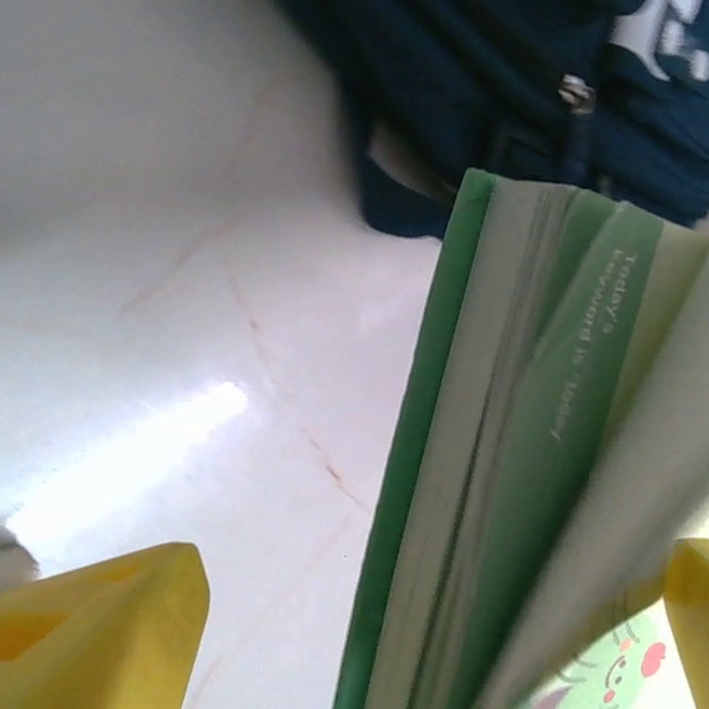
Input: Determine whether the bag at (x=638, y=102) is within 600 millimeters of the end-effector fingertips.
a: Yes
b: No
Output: a
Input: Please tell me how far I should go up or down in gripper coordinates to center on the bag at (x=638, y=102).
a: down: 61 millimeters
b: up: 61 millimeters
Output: b
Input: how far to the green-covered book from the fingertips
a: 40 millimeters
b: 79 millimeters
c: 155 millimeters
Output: a
